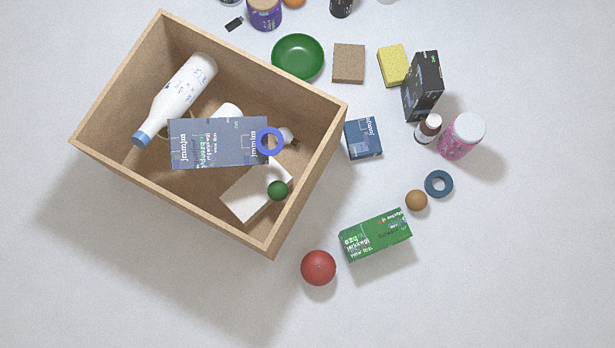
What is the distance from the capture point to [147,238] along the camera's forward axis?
1.099 m

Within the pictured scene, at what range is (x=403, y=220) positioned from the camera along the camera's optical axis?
40.75 inches

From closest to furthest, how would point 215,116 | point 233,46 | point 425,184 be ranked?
point 233,46
point 215,116
point 425,184

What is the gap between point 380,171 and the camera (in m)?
1.135

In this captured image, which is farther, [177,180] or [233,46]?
[177,180]

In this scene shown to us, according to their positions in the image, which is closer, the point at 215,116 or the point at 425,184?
the point at 215,116

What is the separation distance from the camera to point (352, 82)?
1175 millimetres

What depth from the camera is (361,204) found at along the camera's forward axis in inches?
44.02

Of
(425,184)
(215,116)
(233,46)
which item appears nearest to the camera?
(233,46)

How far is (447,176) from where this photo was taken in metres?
1.114

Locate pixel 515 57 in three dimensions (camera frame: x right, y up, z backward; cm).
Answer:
(48.1, 26.9, -120.1)

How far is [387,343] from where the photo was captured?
1.051 metres

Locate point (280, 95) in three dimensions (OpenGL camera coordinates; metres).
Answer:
(-0.054, 0.159, -1.052)

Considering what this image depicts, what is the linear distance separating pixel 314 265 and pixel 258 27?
1.826 ft

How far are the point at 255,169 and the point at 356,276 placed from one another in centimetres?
30.4

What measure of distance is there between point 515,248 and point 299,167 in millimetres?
488

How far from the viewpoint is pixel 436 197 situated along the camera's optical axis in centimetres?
111.6

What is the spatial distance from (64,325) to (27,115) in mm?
465

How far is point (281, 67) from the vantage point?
3.884ft

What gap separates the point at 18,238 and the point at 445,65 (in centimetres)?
100.3

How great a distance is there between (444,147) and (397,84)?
186mm

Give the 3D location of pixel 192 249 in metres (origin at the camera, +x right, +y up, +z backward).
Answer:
(-0.240, -0.158, -1.094)

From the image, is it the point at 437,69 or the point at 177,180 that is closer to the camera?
the point at 437,69
